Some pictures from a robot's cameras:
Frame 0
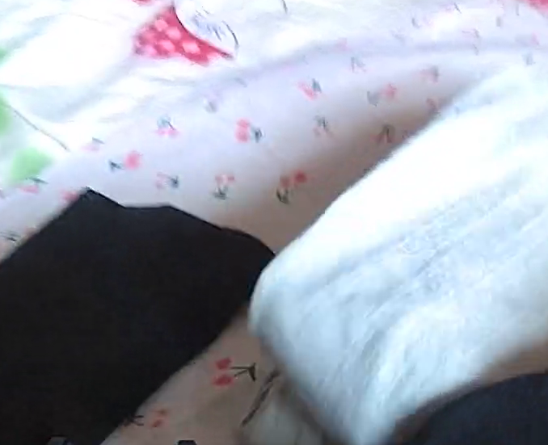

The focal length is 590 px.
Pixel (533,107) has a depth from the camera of 17 centimeters.
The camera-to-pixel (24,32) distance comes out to 53 centimeters.
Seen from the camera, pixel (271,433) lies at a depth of 14 centimeters.
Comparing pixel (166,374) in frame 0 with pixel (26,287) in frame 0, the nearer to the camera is pixel (166,374) in frame 0.
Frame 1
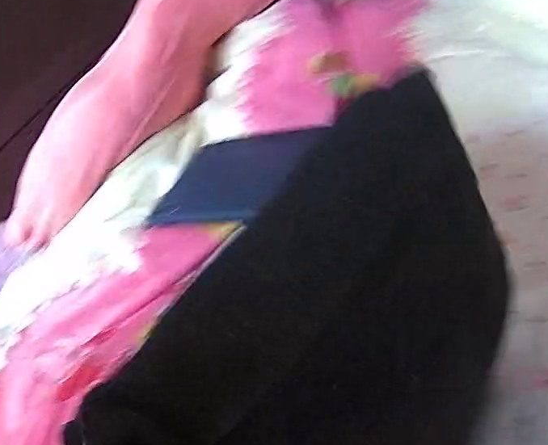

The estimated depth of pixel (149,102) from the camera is 67 centimeters.
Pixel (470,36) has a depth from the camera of 55 centimeters.
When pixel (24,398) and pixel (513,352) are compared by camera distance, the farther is pixel (24,398).
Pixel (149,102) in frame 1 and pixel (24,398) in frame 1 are 36 centimeters apart.
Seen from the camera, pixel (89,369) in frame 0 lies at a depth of 20 centimeters.
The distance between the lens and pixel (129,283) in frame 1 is 55 centimeters.
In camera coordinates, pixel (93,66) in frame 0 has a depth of 43 centimeters.
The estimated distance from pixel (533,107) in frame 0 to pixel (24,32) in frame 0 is 50 centimeters.
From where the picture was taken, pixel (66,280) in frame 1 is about 56 centimeters away.
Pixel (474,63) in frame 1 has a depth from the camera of 51 centimeters.
